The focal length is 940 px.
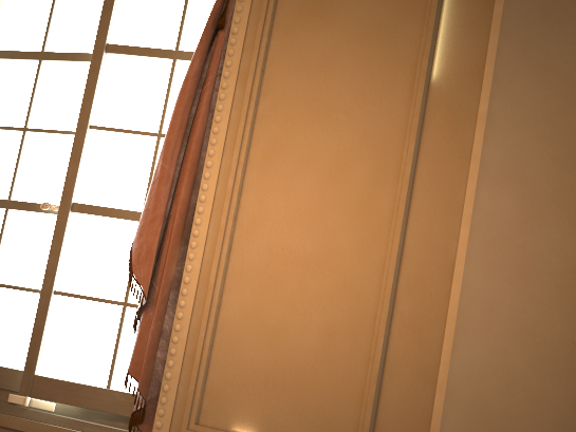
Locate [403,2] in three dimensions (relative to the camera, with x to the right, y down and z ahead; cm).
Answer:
(33, -62, 274)

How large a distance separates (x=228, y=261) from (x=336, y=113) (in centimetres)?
57

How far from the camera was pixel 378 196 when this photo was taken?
262cm

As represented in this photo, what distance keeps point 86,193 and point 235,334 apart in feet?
3.09

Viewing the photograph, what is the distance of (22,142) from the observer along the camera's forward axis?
147 inches

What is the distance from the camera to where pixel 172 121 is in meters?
3.10

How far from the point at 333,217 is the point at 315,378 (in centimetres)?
47

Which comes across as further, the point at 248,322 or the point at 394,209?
the point at 248,322

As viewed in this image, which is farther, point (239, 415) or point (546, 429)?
point (239, 415)

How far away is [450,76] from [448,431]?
36.9 inches

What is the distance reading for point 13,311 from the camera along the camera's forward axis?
3.57m

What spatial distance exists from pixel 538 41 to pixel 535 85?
118 mm

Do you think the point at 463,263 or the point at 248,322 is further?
the point at 248,322

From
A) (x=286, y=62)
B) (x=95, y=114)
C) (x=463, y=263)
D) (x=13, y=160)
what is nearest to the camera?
(x=463, y=263)

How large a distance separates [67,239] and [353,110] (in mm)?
1261

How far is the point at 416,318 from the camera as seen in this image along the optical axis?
2420 millimetres

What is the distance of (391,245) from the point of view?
8.29 ft

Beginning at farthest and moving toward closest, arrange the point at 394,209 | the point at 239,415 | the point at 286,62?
the point at 286,62, the point at 239,415, the point at 394,209

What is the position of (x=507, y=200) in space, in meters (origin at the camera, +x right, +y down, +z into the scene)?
(0.56, -0.04, 2.42)

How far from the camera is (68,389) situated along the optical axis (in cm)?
329

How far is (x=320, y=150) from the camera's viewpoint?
282 cm

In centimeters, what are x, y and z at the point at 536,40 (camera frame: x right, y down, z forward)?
(66, -46, 250)

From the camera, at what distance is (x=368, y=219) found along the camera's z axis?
2631mm
